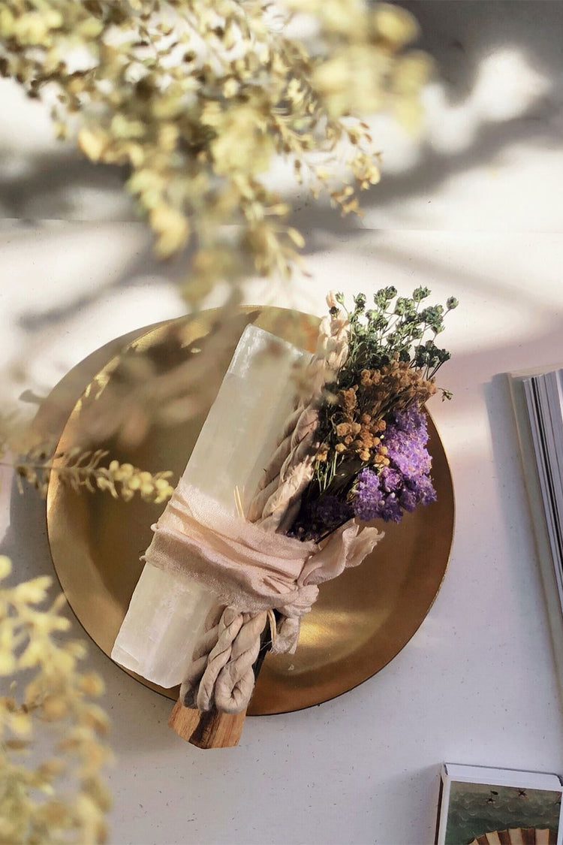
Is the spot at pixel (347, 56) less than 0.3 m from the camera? yes
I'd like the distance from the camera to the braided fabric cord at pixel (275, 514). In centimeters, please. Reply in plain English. The camera sees the braided fabric cord at pixel (275, 514) at a depth of 36.2 cm.
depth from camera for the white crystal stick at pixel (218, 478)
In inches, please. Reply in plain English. The white crystal stick at pixel (218, 478) appears at a camera distance of 14.9 in.
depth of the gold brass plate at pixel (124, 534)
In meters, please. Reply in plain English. The z-distance from the camera to the gold brass plate at pixel (124, 534) is 0.397 m.
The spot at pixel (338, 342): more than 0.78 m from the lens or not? no
